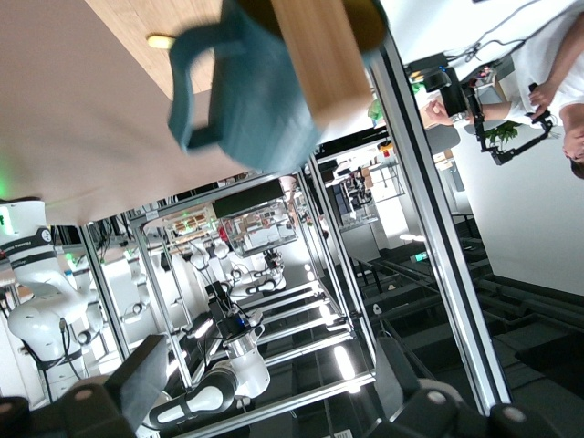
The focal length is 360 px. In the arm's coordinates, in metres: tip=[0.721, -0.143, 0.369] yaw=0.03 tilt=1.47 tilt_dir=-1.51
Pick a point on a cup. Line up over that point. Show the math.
Cup: at (247, 101)
Spot straight below the gripper: (183, 102)
Offset right in the picture ~ 0.028 m
Offset up in the picture ~ -0.001 m
Picture right, in the arm's axes = (cos(yaw), sin(yaw)) = (cos(0.03), sin(0.03)) = (1.000, 0.030)
Picture up, in the arm's axes = (-sin(yaw), cos(yaw)) = (-0.030, 1.000)
Move = offset right * picture right + offset up * picture up = 0.028 * (1.000, 0.030) + (-0.001) * (-0.030, 1.000) = (0.028, 0.000) m
New position = tip + move = (0.721, -0.143) + (0.028, 0.000) = (0.749, -0.143) m
Length of the move = sqrt(0.028**2 + 0.000**2) = 0.028 m
Lined up to begin with (within 0.02 m)? 0.028 >= 0.02, so no
